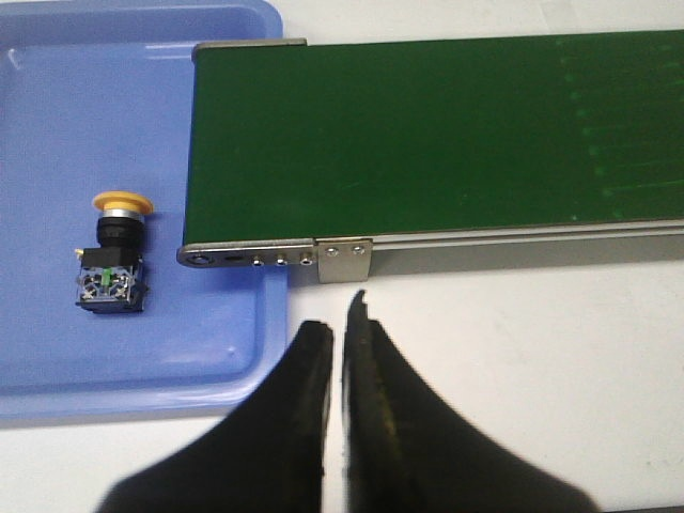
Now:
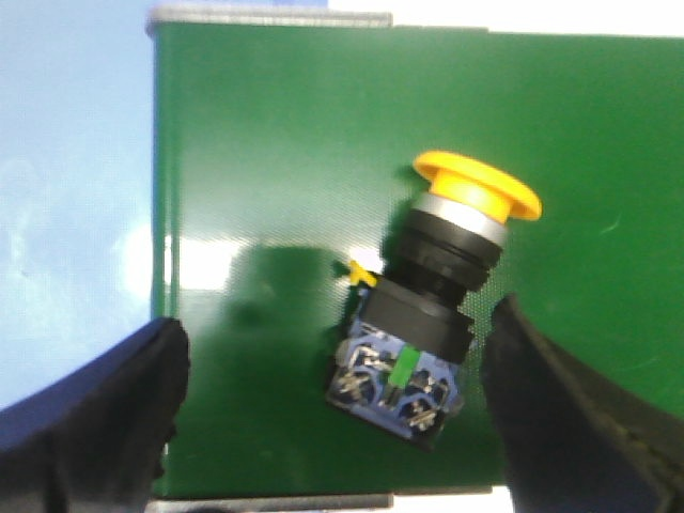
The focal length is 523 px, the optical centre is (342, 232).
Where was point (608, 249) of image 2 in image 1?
[422, 123]
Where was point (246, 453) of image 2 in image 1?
[235, 221]
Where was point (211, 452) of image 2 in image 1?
[216, 221]
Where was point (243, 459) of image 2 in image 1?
[233, 223]
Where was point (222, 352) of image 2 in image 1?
[223, 176]
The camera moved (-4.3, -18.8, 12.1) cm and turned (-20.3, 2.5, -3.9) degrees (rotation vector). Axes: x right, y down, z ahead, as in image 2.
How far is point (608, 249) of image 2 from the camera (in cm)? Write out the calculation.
Match in image 1: (422, 123)
Lens distortion: small
Corrected for the turn = (422, 123) rotated by (20.3, -2.5, 3.9) degrees = (424, -88)
Shift in y = -88 - 249 = -337 px
Pixels from centre = -88 - 232 = -320 px
Depth = (focal length · move down - pixels from centre · move ahead) / shift = (523 · (-18.8) - (-320) · 12.1) / (-337) = (-9832.4 - (-3872)) / (-337) = -5960.4 / (-337) = 17.7 cm
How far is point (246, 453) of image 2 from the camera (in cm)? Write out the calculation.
Match in image 1: (235, 221)
Lens distortion: small
Corrected for the turn = (235, 221) rotated by (20.3, -2.5, 3.9) degrees = (209, 16)
Shift in y = 16 - 453 = -437 px
Pixels from centre = 16 - 232 = -216 px
Depth = (focal length · move down - pixels from centre · move ahead) / shift = (523 · (-18.8) - (-216) · 12.1) / (-437) = (-9832.4 - (-2613.6)) / (-437) = -7218.8 / (-437) = 16.5 cm
